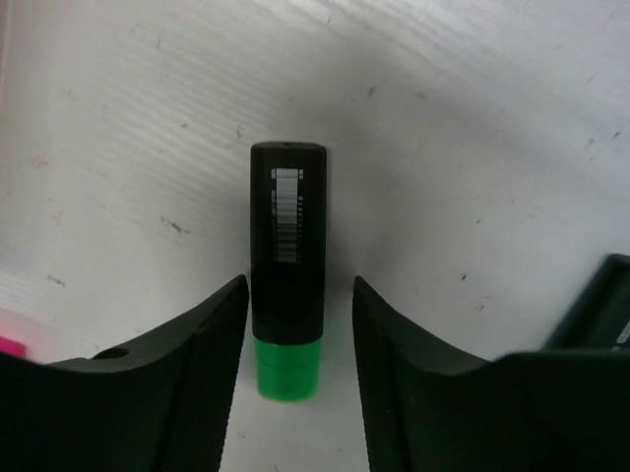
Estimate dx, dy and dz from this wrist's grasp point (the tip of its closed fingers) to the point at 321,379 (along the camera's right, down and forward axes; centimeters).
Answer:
(0.9, 4.6, 2.5)

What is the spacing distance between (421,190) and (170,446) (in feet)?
0.338

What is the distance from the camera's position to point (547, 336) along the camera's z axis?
0.155 meters

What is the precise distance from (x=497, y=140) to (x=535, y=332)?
0.272 ft

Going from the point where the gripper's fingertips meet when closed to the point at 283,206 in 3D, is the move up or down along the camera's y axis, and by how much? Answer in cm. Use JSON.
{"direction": "up", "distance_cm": 2.8}

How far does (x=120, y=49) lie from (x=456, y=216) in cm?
12.1

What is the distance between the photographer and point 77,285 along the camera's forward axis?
0.159 meters

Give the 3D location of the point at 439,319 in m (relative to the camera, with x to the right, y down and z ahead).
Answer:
(0.050, 0.031, 0.155)

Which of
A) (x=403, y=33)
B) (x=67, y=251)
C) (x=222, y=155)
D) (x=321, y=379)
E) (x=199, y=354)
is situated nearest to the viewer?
(x=199, y=354)

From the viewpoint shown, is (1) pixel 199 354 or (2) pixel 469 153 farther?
(2) pixel 469 153

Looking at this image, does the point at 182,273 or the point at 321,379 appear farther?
the point at 321,379

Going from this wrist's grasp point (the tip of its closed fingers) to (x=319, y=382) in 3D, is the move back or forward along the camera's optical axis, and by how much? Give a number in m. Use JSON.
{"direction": "forward", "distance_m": 0.026}

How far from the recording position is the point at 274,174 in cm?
12.2

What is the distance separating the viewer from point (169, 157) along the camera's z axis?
13.1 cm

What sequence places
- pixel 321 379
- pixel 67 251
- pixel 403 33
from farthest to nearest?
1. pixel 321 379
2. pixel 67 251
3. pixel 403 33

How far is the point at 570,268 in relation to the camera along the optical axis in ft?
0.462

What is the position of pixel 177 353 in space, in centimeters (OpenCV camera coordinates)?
(-2.8, 2.2, 7.7)

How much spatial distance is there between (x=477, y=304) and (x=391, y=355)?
8.8 cm

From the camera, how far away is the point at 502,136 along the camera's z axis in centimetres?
12.1

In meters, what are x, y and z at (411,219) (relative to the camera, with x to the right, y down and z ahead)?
(0.034, -0.008, 0.136)

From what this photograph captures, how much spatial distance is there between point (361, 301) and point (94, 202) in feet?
0.339

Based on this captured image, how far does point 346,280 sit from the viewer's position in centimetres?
15.0

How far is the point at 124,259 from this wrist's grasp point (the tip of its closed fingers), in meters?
0.070

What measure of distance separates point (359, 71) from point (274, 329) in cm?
9.2

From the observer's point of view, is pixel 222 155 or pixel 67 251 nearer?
pixel 222 155

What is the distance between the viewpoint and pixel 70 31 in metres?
0.115

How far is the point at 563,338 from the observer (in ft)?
0.484
